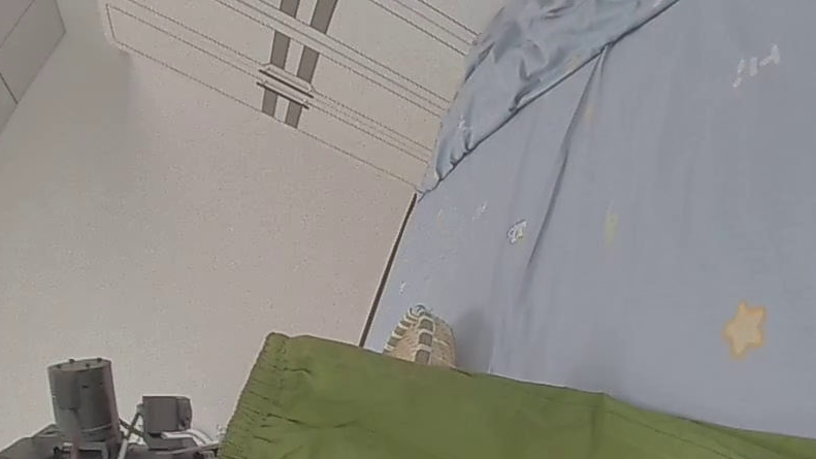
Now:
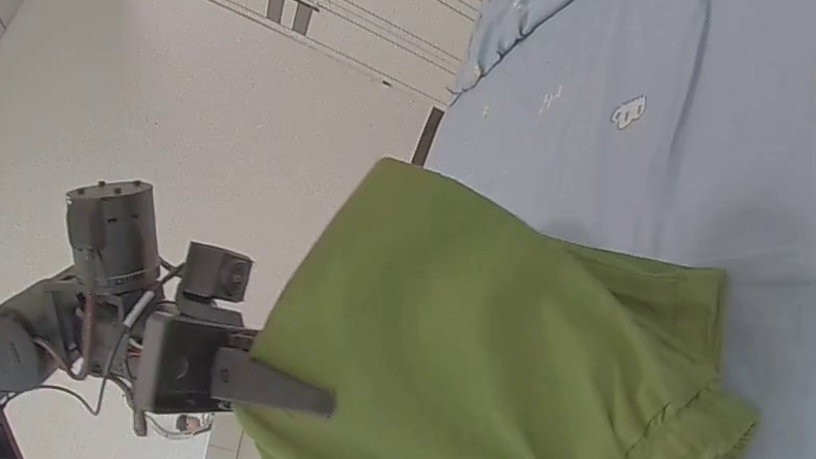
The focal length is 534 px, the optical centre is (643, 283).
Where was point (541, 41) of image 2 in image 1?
[479, 158]
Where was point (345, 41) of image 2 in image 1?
[331, 134]
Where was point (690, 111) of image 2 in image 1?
[545, 235]
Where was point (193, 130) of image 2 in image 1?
[193, 210]
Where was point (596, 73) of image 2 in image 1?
[505, 196]
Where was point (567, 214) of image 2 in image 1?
[476, 305]
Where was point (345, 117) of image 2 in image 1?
[333, 201]
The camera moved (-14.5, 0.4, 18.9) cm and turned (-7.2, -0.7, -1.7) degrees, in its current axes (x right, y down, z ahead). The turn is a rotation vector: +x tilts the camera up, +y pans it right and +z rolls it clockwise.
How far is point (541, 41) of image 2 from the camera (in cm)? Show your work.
Same point in image 1: (479, 158)
Lens distortion: too large to triangulate
Depth by eye ≈ 83.2 cm
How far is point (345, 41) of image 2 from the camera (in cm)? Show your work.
Same point in image 1: (331, 134)
Lens distortion: too large to triangulate
Depth by eye ≈ 192.6 cm
